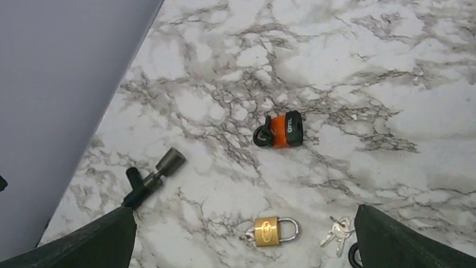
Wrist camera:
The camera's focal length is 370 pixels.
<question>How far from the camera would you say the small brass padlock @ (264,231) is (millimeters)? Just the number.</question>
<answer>470</answer>
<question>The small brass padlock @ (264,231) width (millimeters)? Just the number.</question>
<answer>35</answer>
